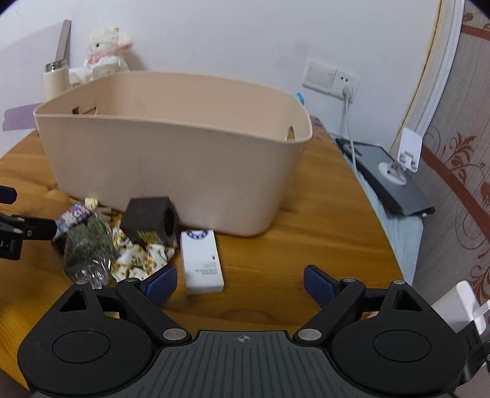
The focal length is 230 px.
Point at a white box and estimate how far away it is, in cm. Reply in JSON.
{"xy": [203, 275], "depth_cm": 18.7}
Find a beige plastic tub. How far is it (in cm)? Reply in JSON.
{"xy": [216, 145], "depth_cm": 16.1}
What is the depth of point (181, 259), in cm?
21.1
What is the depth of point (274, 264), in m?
0.229
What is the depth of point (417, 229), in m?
0.500
